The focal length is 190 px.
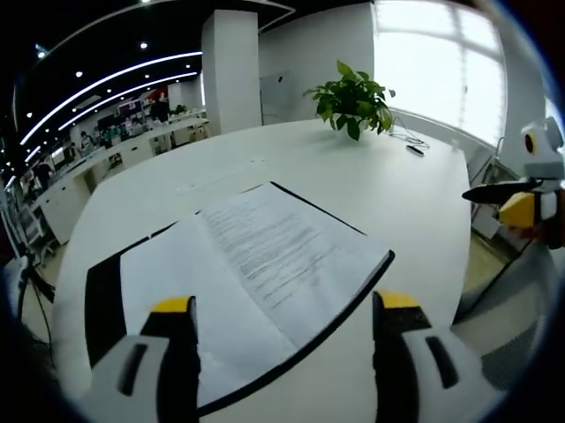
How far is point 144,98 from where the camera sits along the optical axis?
3976 millimetres

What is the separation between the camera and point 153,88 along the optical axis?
3999 mm

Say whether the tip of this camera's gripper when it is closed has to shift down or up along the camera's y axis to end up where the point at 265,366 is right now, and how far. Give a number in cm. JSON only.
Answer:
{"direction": "down", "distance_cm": 9.1}

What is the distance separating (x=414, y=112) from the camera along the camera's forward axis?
1.550 metres

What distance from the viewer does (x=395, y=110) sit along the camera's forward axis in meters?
1.692

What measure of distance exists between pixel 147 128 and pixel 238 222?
366.3cm

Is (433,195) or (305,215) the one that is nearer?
(305,215)

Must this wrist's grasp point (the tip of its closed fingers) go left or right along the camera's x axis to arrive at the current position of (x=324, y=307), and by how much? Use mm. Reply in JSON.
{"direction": "right", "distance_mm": 40}

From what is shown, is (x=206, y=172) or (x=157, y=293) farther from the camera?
(x=206, y=172)

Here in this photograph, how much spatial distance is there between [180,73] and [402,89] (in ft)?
21.879

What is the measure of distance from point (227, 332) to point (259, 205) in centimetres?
23.5

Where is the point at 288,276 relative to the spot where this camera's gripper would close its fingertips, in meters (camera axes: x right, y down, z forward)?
(0.001, 0.022, 0.104)

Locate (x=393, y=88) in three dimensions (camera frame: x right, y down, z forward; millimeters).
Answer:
(1327, -1499, 1602)

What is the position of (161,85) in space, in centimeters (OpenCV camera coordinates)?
(-417.2, -424.5, 413.1)

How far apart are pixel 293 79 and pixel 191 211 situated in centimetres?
322.8

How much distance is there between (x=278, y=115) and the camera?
323.0cm

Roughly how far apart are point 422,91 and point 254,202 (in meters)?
2.333

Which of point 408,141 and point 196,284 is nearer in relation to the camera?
point 196,284

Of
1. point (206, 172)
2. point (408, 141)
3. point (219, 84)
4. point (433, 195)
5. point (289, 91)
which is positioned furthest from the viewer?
point (289, 91)

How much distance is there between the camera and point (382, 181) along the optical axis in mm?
447

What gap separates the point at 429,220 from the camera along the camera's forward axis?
0.306m

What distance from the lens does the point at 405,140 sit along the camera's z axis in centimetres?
92.0

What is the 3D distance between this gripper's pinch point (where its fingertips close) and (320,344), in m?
0.097

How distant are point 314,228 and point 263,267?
0.105 metres

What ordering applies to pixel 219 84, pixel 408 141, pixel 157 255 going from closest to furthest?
pixel 157 255
pixel 408 141
pixel 219 84

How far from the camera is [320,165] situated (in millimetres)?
531

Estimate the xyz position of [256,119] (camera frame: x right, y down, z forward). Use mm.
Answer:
(-467, -1532, 2801)
